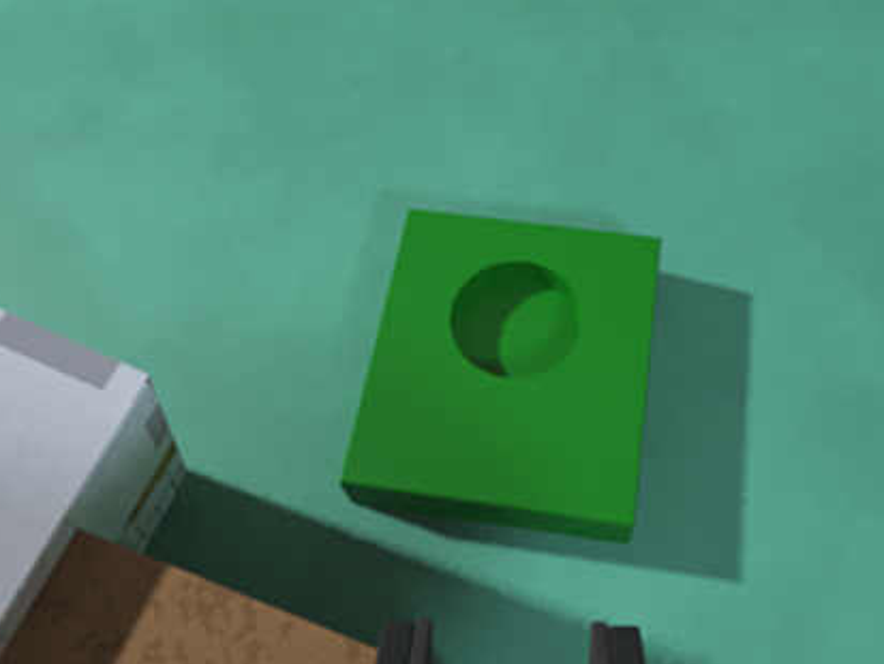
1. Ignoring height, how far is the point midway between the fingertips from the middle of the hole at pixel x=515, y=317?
About 7.8 centimeters.
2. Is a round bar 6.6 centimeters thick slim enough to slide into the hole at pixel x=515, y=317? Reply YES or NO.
NO.
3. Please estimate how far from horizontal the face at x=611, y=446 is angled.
About 0°.
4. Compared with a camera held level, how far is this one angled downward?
About 63°.
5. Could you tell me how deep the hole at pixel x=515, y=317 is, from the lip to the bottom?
About 0.8 centimeters.
